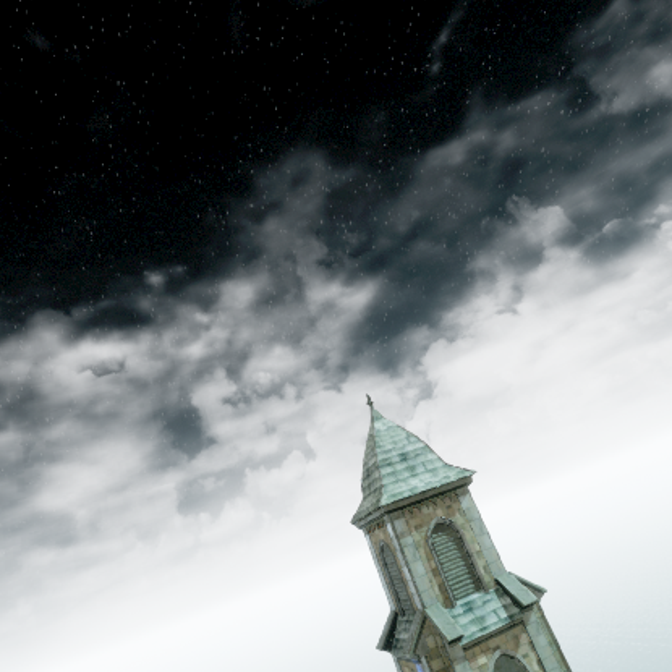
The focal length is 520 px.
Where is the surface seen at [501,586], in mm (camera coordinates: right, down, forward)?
(7998, 13225, 26684)

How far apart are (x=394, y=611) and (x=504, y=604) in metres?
6.17

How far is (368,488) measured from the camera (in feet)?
101

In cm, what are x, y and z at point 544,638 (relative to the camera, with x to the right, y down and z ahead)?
(960, 1493, 2550)

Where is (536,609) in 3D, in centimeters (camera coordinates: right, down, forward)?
(974, 1432, 2681)

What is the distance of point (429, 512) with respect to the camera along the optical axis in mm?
27880

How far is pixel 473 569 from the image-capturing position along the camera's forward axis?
27.1 metres

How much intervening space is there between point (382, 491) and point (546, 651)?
991 cm

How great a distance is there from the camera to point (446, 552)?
89.2ft

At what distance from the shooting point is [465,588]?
87.0 feet

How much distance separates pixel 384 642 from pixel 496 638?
6185mm

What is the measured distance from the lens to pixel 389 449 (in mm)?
30011

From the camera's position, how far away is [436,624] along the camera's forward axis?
81.0ft

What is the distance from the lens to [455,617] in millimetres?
25398

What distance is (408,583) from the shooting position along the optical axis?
26.7 m
